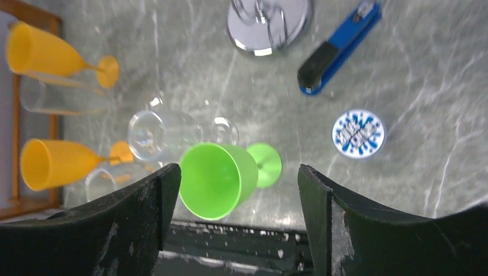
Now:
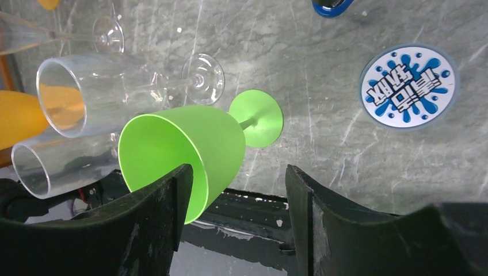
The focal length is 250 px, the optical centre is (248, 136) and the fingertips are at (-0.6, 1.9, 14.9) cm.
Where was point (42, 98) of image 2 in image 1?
[133, 136]
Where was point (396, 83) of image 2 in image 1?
[351, 130]
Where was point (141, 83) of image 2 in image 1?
[190, 131]
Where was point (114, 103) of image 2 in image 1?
[177, 140]
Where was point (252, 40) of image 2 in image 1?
[259, 109]
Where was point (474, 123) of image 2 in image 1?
[409, 160]
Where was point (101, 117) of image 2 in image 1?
[170, 147]
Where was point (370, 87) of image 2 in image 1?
[337, 134]
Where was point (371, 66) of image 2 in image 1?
[336, 121]
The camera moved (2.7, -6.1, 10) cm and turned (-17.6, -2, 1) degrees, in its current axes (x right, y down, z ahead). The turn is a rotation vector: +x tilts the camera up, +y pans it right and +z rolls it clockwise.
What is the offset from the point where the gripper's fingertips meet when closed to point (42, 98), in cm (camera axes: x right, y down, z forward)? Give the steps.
In image 1: (133, 136)
Lens distortion: small
With the camera's turn undone = (133, 136) rotated by (17.6, 2, -1) degrees = (138, 59)
Disparity in x = 138 - 42 = 96 px
Pixels from centre = 138 - 248 = -110 px
Depth = (focal length * move right - pixels from centre * move ahead) / disparity = (250 * 2.7 - (-110) * 10) / 96 = (675 - (-1100)) / 96 = 1775 / 96 = 18.5 cm
Right of the camera ≈ -15.5 cm
Down from the camera ≈ -2.9 cm
From the fingertips = (right, down, depth) - fingertips = (-15.5, -2.9, 18.5) - (-0.6, 1.9, 14.9) = (-14.9, -4.8, 3.6) cm
Is that point where the fingertips would close? no
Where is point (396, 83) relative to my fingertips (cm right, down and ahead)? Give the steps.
In image 1: (351, 130)
Lens distortion: small
With the camera's turn undone = (351, 130) rotated by (17.6, 2, -1) degrees = (367, 47)
Disparity in y = 47 - 83 = -36 px
Pixels from centre = 47 - 136 = -89 px
Depth = (focal length * move down - pixels from centre * move ahead) / disparity = (250 * (-6.1) - (-89) * 10) / (-36) = (-1525 - (-890)) / (-36) = -635 / (-36) = 17.6 cm
Right of the camera = (x - centre x) * depth / focal length = (396 - 248) * 17.6 / 250 = 10.4 cm
Down from the camera = (y - centre y) * depth / focal length = (83 - 136) * 17.6 / 250 = -3.7 cm
From the fingertips = (right, down, depth) - fingertips = (10.4, -3.7, 17.6) - (-0.6, 1.9, 14.9) = (11.0, -5.6, 2.7) cm
Is that point where the fingertips would close? no
